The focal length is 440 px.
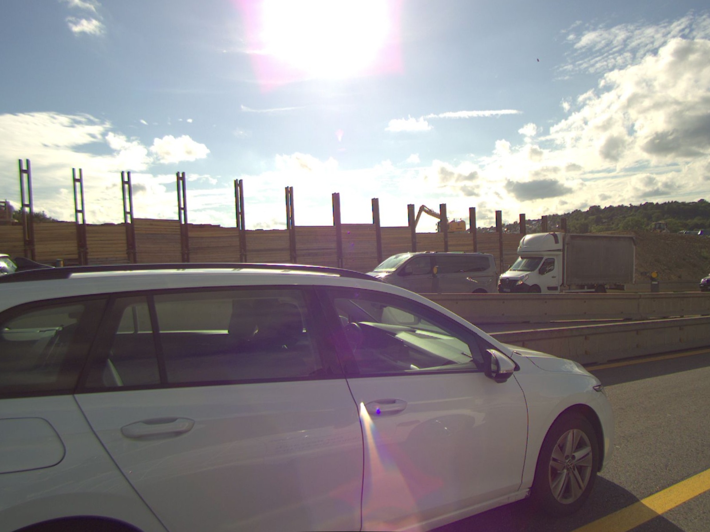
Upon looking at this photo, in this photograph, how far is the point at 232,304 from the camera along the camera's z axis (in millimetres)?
1931

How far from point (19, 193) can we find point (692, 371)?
23642 millimetres

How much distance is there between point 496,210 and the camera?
118 feet

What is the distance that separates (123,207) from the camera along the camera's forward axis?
21113 mm

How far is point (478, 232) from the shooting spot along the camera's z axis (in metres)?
34.6

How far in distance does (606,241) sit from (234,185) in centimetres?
1982

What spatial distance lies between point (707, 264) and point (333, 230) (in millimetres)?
38743

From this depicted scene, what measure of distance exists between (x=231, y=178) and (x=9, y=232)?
33.6 feet

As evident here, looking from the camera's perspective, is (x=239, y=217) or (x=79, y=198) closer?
(x=79, y=198)

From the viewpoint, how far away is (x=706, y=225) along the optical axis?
66.1m

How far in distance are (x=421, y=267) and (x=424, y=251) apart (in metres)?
18.0

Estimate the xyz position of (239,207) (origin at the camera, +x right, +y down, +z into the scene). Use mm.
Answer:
(-6377, -3108, 24195)

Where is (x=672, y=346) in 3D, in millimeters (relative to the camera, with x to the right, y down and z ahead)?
(6106, 1490, 8399)

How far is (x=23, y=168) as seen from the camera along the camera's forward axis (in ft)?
62.5

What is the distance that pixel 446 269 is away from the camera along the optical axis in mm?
14477

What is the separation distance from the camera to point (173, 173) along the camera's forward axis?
22.6 meters

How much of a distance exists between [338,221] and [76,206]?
1402cm

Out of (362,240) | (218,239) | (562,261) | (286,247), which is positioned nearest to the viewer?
(562,261)

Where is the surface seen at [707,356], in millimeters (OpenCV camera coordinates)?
(6166, 1527, 7646)

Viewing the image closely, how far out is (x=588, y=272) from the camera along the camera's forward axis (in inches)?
865

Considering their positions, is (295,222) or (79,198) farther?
(295,222)

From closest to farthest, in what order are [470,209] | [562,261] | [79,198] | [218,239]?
[79,198], [562,261], [218,239], [470,209]

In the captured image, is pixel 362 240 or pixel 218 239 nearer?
pixel 218 239
